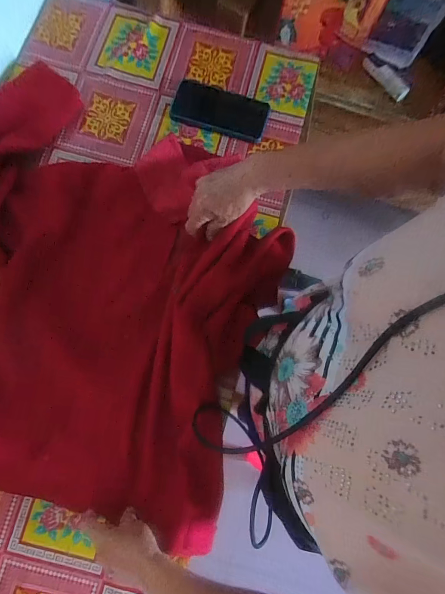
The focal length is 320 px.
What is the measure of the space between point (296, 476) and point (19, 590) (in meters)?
0.453

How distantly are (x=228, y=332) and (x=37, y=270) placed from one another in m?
0.322

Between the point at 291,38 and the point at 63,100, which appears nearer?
the point at 63,100

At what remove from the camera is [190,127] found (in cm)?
63.5

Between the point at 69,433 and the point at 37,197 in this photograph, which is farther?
the point at 37,197

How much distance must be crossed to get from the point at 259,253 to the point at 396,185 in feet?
0.559

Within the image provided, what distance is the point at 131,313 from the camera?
514mm

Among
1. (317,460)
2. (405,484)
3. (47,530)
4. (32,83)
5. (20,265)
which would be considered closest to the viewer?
(405,484)

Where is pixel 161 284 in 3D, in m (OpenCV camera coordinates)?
(-0.104, -0.013, 0.522)

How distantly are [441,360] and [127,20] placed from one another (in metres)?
0.820

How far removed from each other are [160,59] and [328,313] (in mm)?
630

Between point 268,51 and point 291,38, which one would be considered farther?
point 291,38

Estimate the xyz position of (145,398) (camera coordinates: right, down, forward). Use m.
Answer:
(-0.123, 0.163, 0.468)

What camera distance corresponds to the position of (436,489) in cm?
17.0

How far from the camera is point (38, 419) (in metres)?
0.435

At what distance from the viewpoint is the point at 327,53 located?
1.059 m

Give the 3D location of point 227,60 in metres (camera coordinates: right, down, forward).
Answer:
(-0.002, -0.436, 0.697)

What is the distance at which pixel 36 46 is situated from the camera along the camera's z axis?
0.654 m

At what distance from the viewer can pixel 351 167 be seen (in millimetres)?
417

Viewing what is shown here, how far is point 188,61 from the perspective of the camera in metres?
0.688

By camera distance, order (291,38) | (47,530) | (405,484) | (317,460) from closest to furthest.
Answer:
1. (405,484)
2. (317,460)
3. (47,530)
4. (291,38)

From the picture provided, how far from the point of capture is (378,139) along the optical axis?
40.6 cm

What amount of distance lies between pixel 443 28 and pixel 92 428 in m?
1.389
